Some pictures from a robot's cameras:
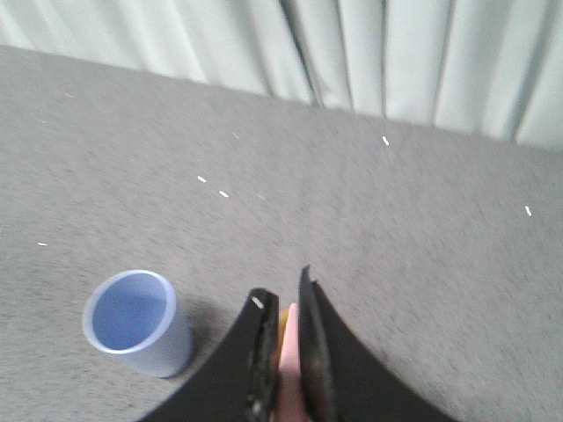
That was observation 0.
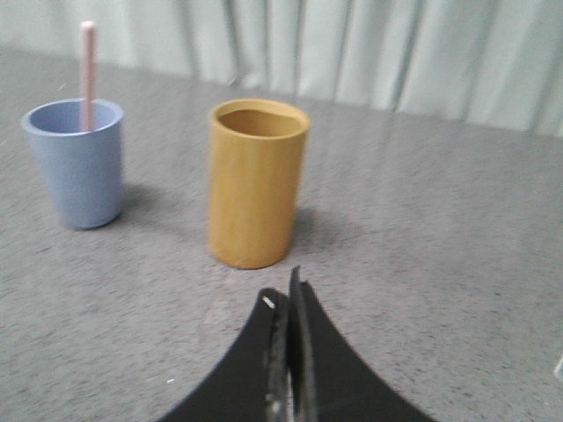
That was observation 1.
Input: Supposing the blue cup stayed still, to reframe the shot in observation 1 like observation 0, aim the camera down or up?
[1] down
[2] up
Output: 2
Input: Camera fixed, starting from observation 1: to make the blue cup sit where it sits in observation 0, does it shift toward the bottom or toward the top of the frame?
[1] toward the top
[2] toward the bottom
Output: 2
